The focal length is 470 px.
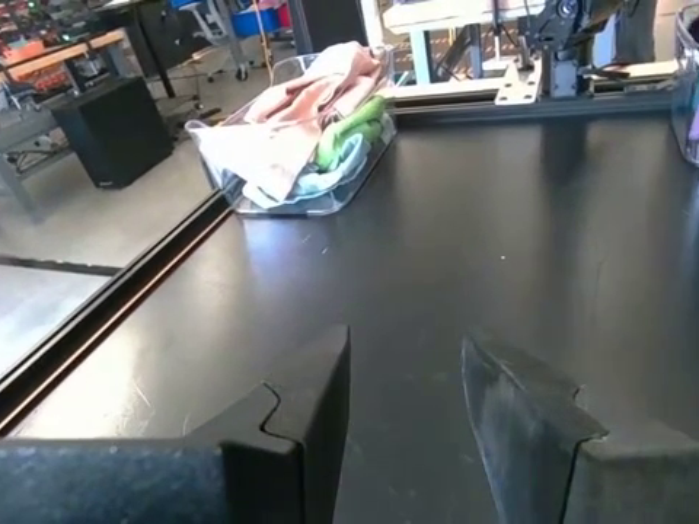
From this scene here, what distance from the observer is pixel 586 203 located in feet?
1.364

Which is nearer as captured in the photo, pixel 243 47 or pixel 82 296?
pixel 82 296

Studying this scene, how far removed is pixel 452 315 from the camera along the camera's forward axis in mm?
341

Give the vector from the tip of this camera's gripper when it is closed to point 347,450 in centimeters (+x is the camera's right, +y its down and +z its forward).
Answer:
(-1.6, 8.9, 16.3)

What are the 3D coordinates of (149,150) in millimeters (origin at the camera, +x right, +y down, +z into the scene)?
(-1453, -811, 3491)

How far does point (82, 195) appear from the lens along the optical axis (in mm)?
3359

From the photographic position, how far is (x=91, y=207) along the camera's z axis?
3.139 meters

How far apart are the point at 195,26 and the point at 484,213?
5410 mm

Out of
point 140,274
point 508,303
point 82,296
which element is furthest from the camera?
point 82,296

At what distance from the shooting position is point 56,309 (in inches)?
86.52

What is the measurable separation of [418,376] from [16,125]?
3.769m

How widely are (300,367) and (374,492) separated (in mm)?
198

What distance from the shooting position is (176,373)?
1.178ft

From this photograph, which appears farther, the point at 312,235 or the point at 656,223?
the point at 312,235

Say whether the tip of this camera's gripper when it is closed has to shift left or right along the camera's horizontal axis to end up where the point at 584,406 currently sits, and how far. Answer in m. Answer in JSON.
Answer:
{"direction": "right", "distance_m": 0.019}

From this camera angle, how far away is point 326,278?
41.2 centimetres

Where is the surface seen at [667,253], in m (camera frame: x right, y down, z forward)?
(0.237, -0.006, 0.340)

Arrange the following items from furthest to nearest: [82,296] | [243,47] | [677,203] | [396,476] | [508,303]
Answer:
[243,47] → [82,296] → [677,203] → [508,303] → [396,476]

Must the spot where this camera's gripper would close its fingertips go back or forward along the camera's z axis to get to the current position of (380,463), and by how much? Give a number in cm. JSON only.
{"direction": "forward", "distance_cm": 15.3}

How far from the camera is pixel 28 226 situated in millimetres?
3112

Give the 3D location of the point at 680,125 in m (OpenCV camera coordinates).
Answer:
(0.317, -0.130, 0.435)

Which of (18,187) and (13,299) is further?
(18,187)

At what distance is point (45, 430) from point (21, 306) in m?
2.357

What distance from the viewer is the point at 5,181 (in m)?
3.176

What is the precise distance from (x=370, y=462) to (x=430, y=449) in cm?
3.4

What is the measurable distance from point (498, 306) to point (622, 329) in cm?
8.1

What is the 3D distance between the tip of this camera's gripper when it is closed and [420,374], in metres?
0.204
